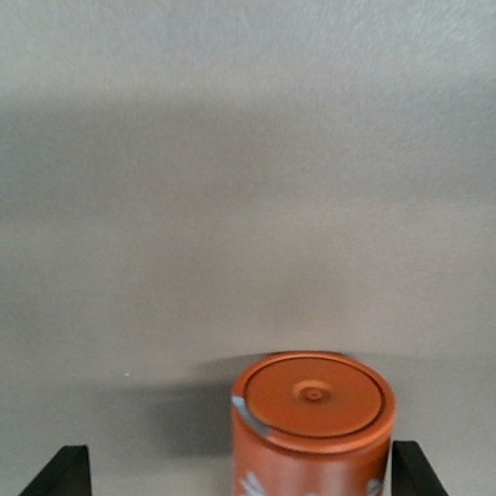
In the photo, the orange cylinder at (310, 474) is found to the right of the gripper.
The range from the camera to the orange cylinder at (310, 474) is 5.1 inches.
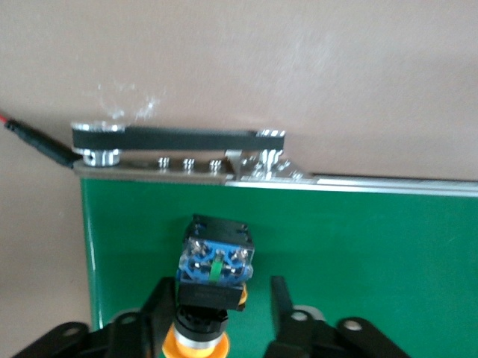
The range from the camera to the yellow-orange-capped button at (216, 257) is 5.2 inches.
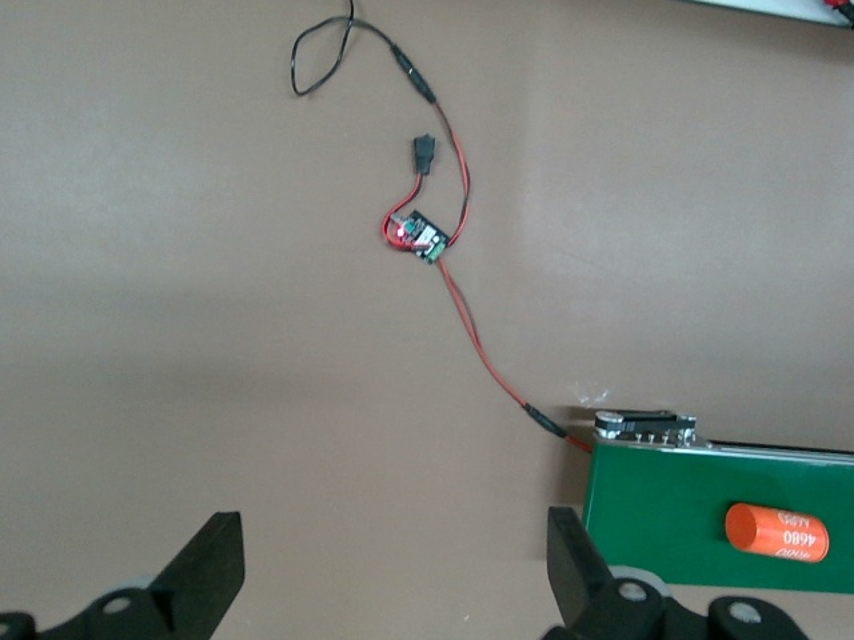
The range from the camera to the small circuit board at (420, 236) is 21.1 inches.
